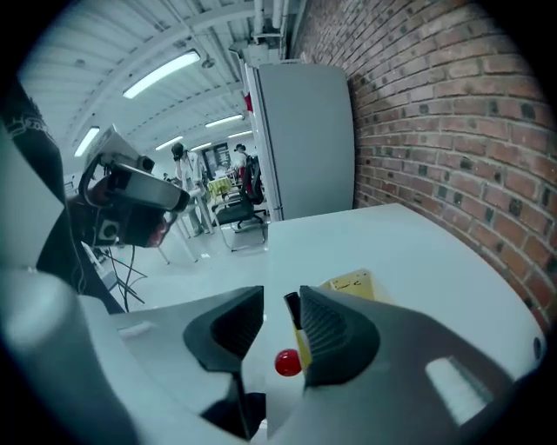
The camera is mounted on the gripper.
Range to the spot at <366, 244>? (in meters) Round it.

0.31m.

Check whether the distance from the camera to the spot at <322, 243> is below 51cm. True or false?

True.

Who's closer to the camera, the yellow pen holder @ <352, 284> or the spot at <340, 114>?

The yellow pen holder @ <352, 284>.

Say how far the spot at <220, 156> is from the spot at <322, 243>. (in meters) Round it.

4.30m.

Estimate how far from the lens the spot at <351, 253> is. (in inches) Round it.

12in.

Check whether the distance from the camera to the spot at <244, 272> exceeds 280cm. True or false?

False.

